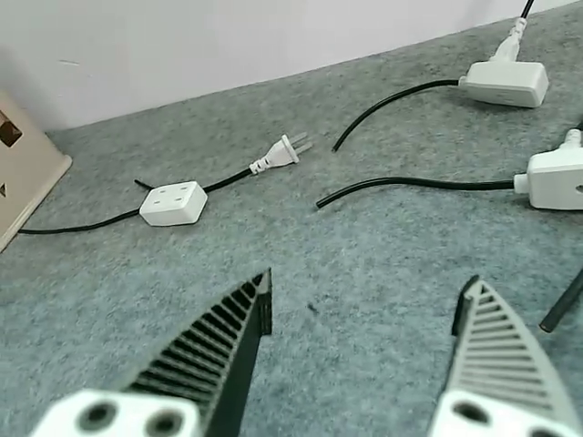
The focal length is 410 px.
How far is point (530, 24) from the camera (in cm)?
35.4
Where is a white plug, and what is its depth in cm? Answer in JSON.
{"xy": [503, 81], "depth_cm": 28.5}
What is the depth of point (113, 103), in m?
0.491
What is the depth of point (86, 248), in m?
0.318
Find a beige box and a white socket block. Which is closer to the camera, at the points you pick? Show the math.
Beige box: at (33, 166), depth ≈ 40.4 cm
White socket block: at (177, 204), depth ≈ 29.1 cm
Comparison: 29.1 < 40.4
Closer: white socket block
